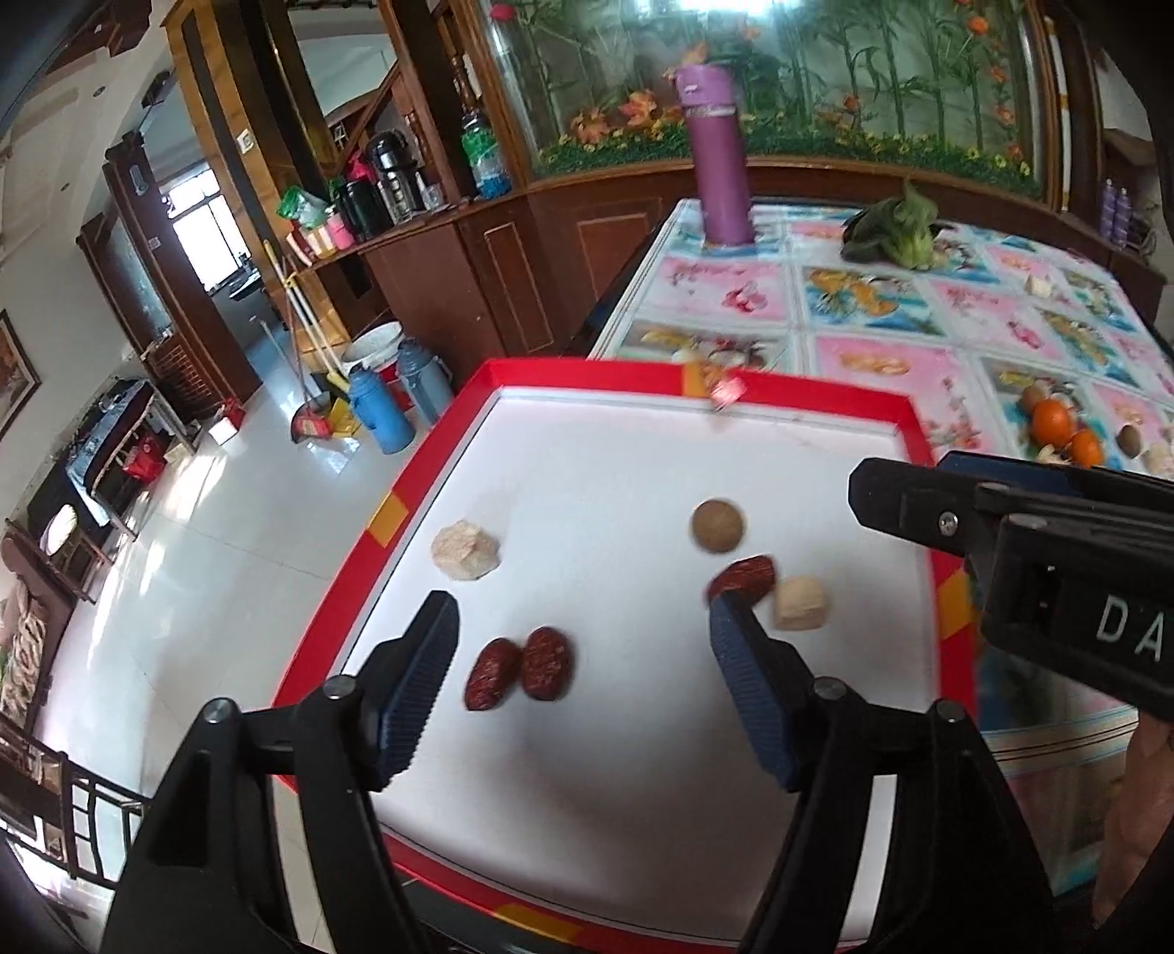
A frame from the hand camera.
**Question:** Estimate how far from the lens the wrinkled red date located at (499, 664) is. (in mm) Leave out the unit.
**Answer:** 158

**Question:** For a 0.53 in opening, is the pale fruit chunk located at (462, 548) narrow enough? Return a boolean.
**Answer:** false

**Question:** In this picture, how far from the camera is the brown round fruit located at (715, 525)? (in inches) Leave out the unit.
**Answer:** 7.0

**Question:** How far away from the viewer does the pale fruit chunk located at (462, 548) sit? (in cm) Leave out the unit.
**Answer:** 19.3

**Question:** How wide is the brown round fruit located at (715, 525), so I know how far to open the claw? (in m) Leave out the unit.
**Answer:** 0.023

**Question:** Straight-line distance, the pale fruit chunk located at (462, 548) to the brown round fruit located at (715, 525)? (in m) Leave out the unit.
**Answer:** 0.109

